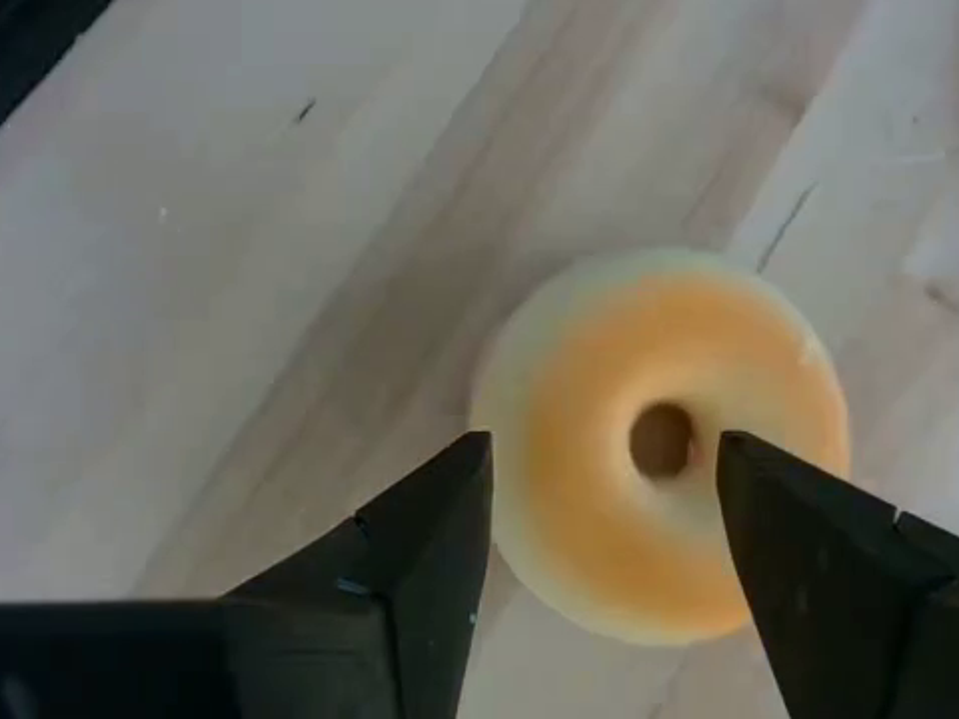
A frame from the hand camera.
Query: distance camera the pale glazed donut at [652, 328]
Result: 130 mm
Query: The gripper should point straight at the pale glazed donut at [652, 328]. How far must it move in each in-plane direction?
Result: 8 mm right, then 15 mm up
